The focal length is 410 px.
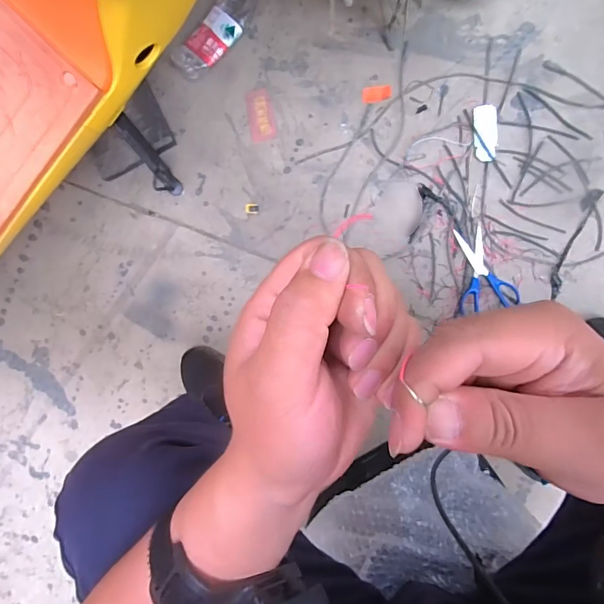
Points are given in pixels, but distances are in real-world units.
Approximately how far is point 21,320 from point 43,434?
0.764 feet

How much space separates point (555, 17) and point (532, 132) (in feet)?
0.63

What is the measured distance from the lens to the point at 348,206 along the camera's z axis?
0.74 m

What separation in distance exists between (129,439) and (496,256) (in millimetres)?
637

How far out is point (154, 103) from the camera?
769 millimetres

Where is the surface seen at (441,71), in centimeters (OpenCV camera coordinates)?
(23.9, -39.4, 71.0)

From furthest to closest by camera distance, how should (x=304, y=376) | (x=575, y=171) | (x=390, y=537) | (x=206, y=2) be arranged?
1. (x=206, y=2)
2. (x=575, y=171)
3. (x=390, y=537)
4. (x=304, y=376)

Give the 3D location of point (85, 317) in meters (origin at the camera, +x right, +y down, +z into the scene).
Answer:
(-0.421, 0.030, 0.808)

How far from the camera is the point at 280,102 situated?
75.6cm

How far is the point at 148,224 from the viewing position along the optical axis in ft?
2.61

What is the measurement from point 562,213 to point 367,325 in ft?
2.28

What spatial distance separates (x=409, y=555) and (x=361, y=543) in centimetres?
6.0

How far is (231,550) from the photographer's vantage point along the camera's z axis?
19.3cm

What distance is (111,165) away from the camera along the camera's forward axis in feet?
2.52

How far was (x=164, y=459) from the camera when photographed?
302mm

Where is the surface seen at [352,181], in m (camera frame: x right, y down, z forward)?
(0.089, -0.215, 0.740)

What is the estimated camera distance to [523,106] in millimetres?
698

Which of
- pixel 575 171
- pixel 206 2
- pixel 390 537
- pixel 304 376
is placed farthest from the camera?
pixel 206 2

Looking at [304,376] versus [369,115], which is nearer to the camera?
[304,376]

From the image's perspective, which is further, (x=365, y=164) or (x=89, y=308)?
(x=89, y=308)

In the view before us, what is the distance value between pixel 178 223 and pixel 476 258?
21.47 inches

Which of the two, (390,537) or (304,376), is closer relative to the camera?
(304,376)

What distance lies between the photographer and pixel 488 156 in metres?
0.70
